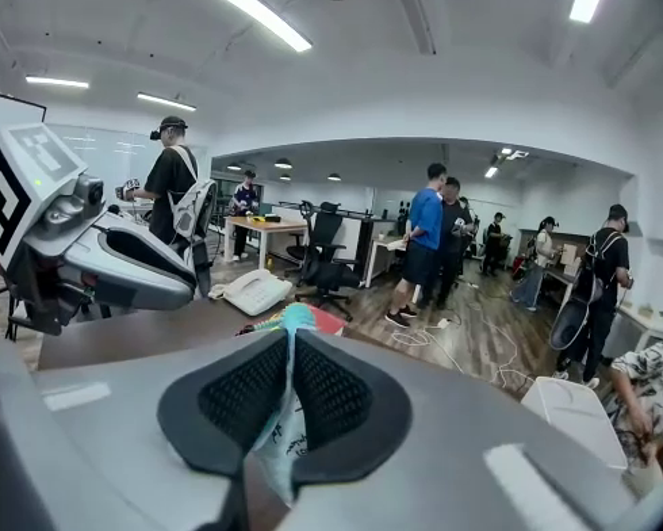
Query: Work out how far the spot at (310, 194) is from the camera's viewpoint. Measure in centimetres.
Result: Estimated at 566.9 cm.
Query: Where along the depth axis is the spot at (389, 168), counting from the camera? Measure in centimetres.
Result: The spot at (389, 168) sits about 492.7 cm away.
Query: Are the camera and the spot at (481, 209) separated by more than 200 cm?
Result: yep
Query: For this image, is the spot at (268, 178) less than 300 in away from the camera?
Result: yep
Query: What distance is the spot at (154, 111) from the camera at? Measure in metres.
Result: 2.806 m, roughly.
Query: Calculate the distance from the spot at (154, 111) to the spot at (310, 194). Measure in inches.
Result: 185.8 in
